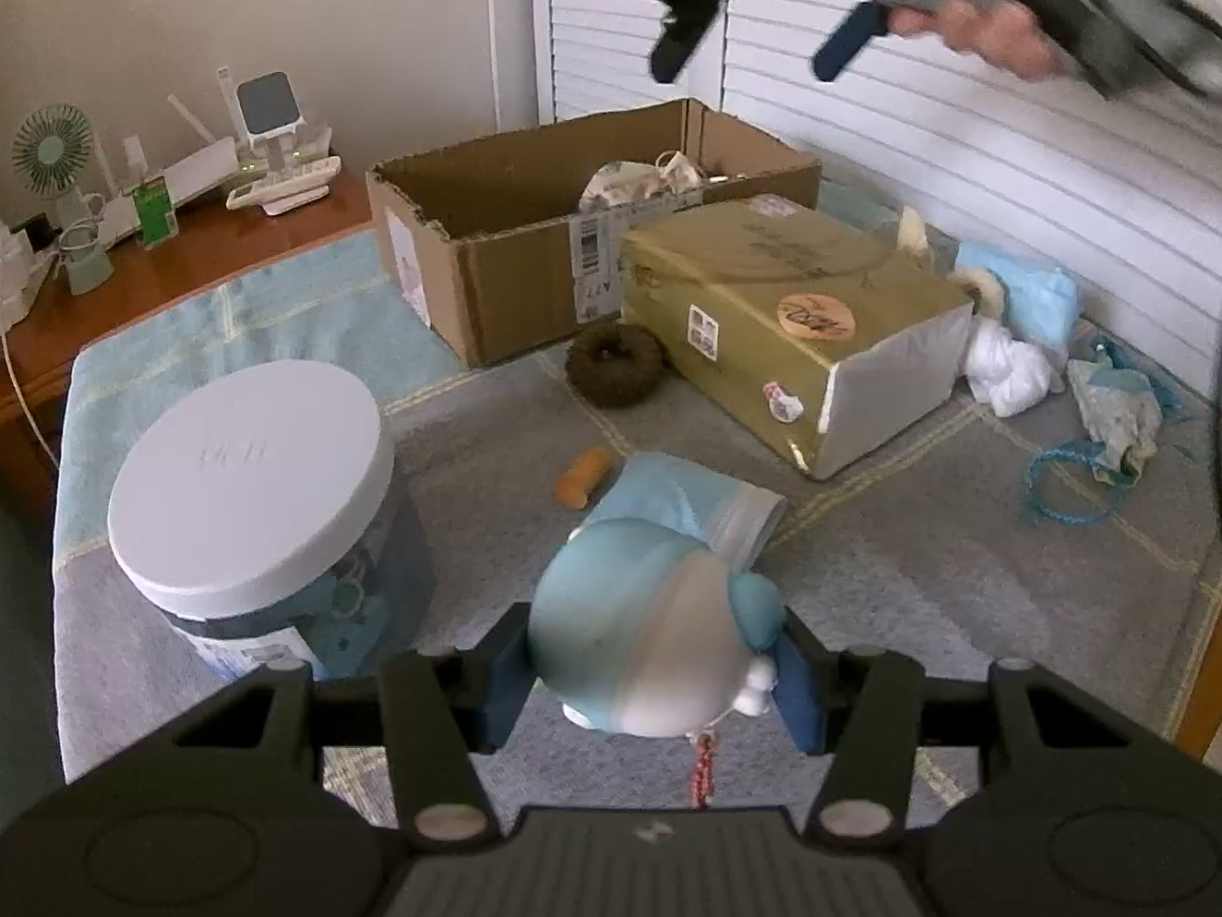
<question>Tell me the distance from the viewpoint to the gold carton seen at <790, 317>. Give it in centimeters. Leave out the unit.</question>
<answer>24.6</answer>
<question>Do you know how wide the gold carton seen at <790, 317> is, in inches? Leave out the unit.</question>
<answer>5.7</answer>
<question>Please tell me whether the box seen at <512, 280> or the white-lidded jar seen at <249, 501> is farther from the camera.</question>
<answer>box</answer>
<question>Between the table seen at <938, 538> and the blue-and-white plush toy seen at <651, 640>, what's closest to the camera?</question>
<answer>blue-and-white plush toy</answer>
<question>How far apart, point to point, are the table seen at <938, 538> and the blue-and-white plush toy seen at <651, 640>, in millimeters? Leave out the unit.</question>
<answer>164</answer>
